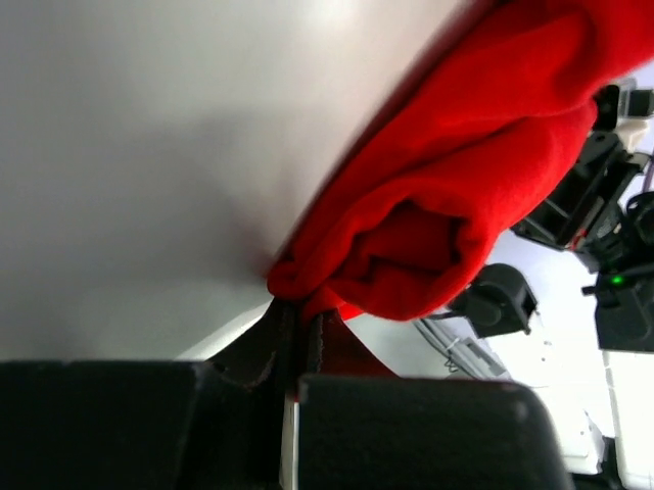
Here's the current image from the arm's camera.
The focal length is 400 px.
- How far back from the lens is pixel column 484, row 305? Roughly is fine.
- about 46 cm
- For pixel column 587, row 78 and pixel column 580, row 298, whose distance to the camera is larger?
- pixel column 580, row 298
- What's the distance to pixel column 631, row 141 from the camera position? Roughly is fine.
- about 33 cm
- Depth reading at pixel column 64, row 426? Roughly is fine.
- about 3 cm
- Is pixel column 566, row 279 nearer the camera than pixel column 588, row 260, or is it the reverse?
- pixel column 588, row 260
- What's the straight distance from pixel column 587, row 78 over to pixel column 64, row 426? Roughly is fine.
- about 15 cm
